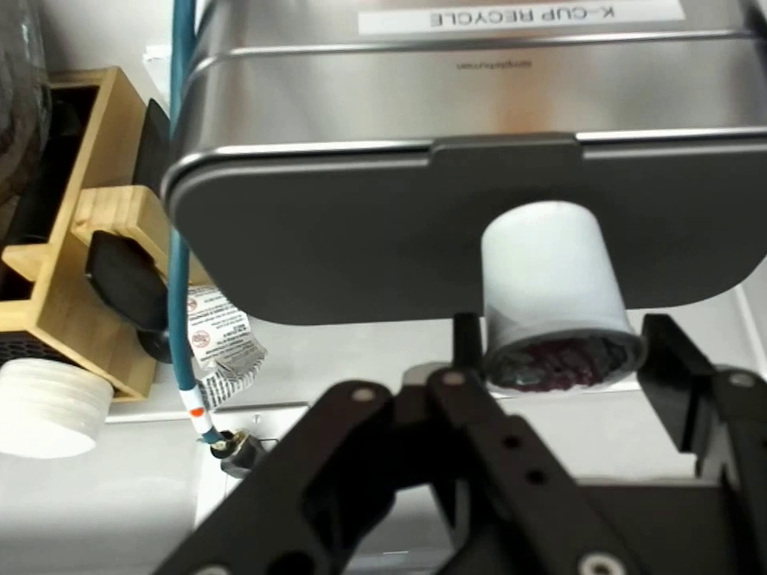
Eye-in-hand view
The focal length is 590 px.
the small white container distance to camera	0.160 m
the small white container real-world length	0.056 m
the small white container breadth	0.038 m
